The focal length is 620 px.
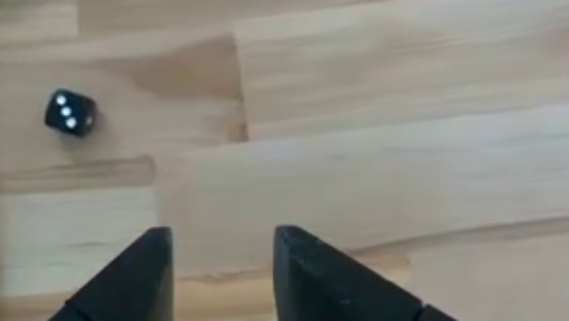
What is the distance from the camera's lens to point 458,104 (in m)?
0.23

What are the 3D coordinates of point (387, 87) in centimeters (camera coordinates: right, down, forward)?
(3.4, -2.5, 22.5)

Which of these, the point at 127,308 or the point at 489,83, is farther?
the point at 489,83

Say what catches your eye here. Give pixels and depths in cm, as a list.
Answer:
- tiny black die (70, 118): 20.0 cm

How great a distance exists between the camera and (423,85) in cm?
22.6

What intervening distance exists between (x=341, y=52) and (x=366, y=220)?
5.8 cm

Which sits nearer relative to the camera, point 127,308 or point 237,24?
point 127,308

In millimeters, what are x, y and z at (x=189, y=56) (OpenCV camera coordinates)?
(-34, -37, 218)

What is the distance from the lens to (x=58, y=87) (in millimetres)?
212

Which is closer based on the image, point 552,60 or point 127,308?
point 127,308

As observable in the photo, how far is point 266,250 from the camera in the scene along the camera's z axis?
0.22m

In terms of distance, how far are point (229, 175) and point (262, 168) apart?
12 mm

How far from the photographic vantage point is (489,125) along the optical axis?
22.7 cm

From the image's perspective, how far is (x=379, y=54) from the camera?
225 mm

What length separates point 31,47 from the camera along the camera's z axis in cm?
21.2

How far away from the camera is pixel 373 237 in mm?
220

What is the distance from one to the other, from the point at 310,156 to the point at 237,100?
32 mm

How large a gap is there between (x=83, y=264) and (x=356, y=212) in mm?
96
